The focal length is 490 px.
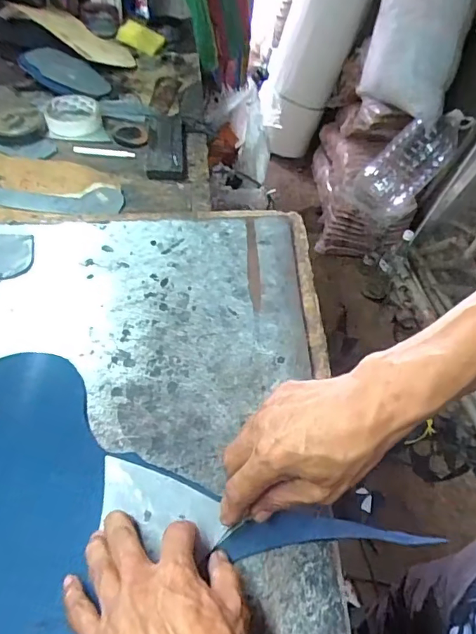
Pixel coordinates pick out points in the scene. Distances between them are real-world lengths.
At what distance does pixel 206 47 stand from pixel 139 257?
650mm

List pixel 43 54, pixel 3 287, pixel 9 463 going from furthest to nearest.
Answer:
pixel 43 54 > pixel 3 287 > pixel 9 463

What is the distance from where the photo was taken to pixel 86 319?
1.646 feet

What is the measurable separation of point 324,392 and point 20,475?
261 mm

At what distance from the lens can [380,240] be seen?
1.817 meters

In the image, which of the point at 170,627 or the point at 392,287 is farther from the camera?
the point at 392,287

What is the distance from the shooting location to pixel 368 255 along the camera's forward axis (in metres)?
1.852

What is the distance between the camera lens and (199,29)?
0.960m

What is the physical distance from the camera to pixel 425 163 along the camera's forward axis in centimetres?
171.5

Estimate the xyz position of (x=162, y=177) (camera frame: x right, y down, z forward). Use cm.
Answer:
(-10.7, -19.9, 69.0)

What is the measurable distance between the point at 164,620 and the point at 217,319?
285 millimetres

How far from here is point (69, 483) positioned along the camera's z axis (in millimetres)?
400

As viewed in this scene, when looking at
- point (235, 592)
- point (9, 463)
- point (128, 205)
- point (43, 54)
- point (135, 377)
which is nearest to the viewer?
point (235, 592)

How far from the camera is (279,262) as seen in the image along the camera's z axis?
0.554 metres

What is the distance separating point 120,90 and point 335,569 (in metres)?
0.840

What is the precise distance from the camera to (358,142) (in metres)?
1.930

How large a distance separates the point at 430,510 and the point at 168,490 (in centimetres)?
121.4

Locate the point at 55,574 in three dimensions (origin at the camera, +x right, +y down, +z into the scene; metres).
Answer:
(-0.134, 0.188, 0.355)

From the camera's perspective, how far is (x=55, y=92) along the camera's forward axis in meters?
0.838

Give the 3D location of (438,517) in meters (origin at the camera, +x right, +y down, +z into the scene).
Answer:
(0.562, 0.564, 1.360)

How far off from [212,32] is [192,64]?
87 millimetres

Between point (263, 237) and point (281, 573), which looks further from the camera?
point (263, 237)

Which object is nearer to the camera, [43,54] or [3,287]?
[3,287]
